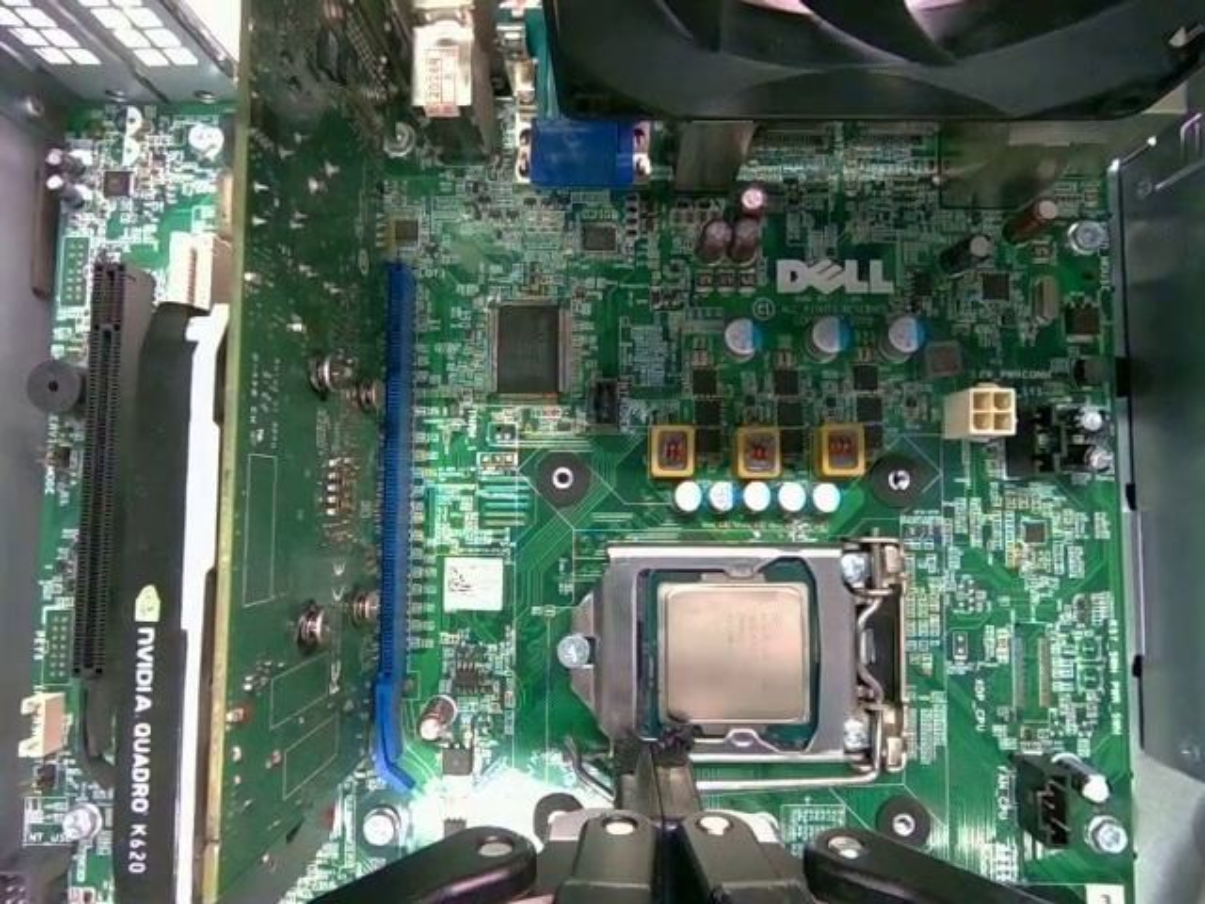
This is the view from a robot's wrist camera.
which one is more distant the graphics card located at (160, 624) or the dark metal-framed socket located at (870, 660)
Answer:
The dark metal-framed socket.
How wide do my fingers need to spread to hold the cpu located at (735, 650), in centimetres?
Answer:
3.1 centimetres.
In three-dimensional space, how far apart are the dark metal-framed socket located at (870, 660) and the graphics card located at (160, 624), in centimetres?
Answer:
13.5 centimetres.
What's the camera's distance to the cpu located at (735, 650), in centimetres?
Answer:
16.0 centimetres.
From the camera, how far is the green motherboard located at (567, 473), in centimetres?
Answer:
16.8 centimetres.
